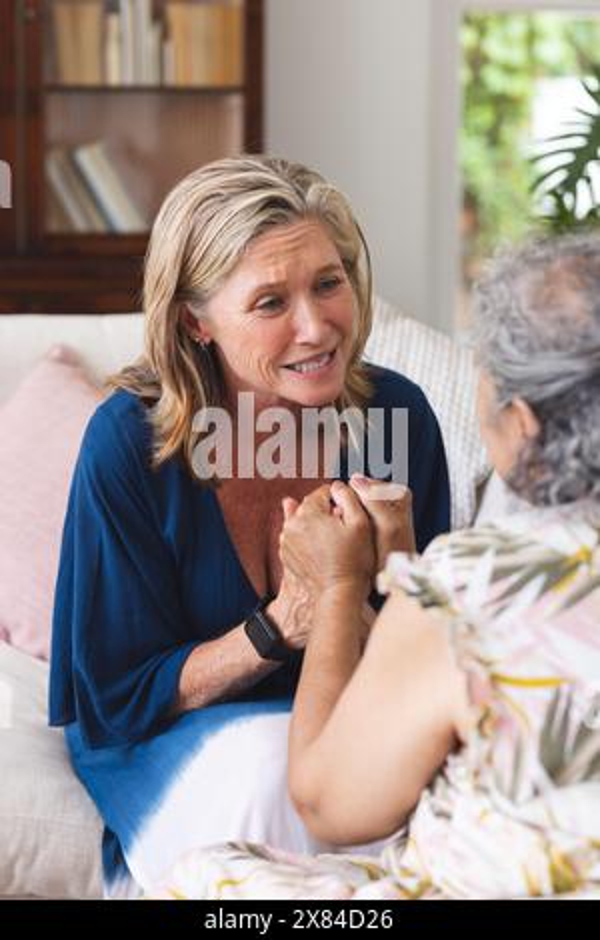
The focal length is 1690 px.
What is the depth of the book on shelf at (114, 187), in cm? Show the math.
Endpoints: (83, 144), (132, 233)
Actual size ≈ 26.2 cm
Size in pixels = √((132 − 83)² + (233 − 144)²) = 102 px
Distance from the camera = focal length × actual size ÷ size in pixels = 1690 × 26.2 ÷ 102 = 434.1 cm
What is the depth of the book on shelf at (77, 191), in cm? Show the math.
Endpoints: (50, 149), (94, 233)
Actual size ≈ 24.4 cm
Size in pixels = √((94 − 50)² + (233 − 149)²) = 95 px
Distance from the camera = focal length × actual size ÷ size in pixels = 1690 × 24.4 ÷ 95 = 434.1 cm
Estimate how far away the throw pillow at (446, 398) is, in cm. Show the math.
Endpoints: (374, 299), (477, 503)
Actual size ≈ 38.4 cm
Size in pixels = √((477 − 374)² + (503 − 299)²) = 229 px
Distance from the camera = focal length × actual size ÷ size in pixels = 1690 × 38.4 ÷ 229 = 283.4 cm
